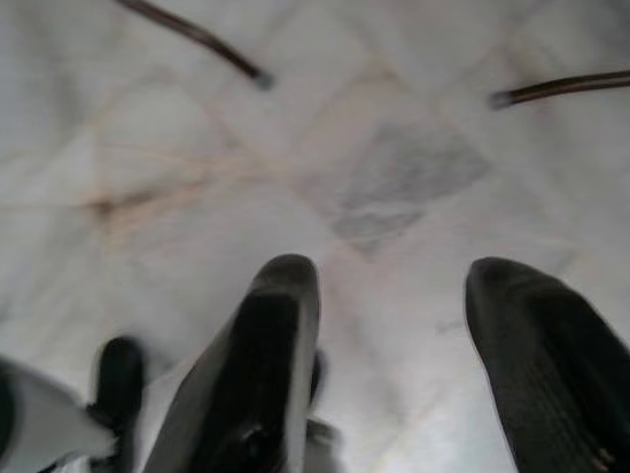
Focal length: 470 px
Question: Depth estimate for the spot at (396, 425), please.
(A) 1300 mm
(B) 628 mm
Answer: B

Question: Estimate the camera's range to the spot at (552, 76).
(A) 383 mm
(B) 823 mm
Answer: B

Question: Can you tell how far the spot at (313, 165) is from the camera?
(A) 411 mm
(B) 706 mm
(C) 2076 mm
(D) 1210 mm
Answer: B

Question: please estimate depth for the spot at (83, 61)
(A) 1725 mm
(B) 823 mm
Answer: B

